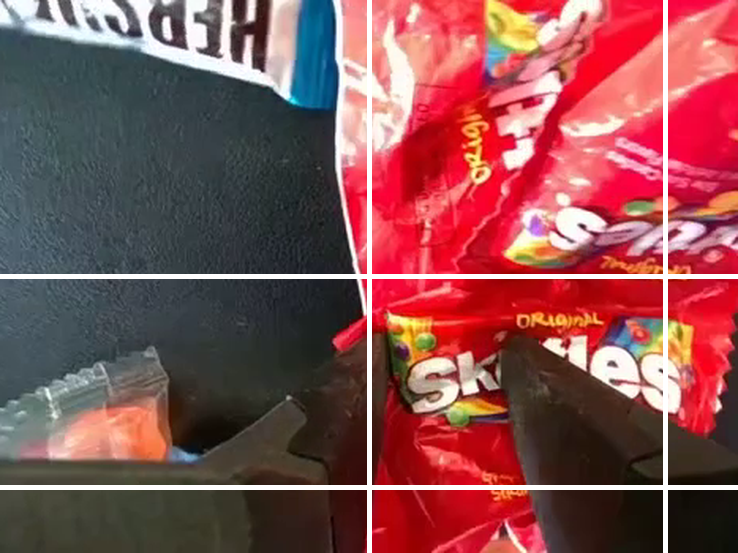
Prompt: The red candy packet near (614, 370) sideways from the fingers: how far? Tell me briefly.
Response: Looks like 3.2 cm to the right.

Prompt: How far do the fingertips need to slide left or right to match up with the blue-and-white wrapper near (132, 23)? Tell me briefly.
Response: Roughly 5.2 cm to the left.

